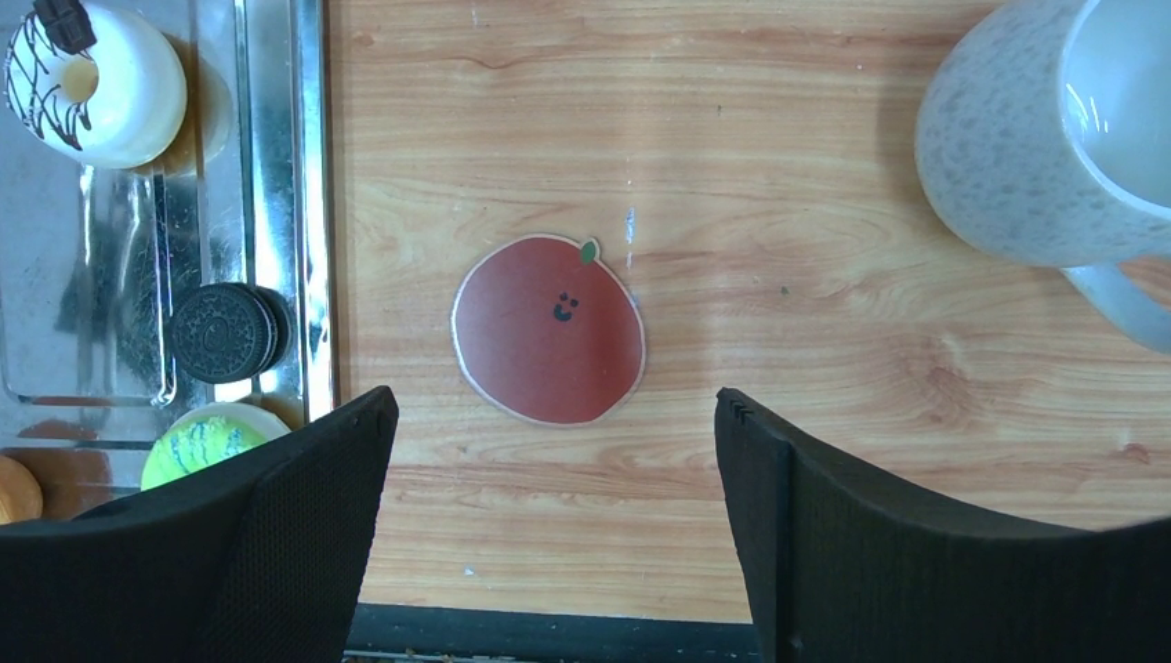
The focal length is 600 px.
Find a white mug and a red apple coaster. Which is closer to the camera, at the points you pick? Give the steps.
White mug: pixel (1043, 134), depth ≈ 16.6 cm
Red apple coaster: pixel (547, 323), depth ≈ 26.4 cm
Depths: 16.6 < 26.4
Closer: white mug
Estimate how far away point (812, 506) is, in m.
0.088
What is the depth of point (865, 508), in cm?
7.5
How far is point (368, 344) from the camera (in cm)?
27.2
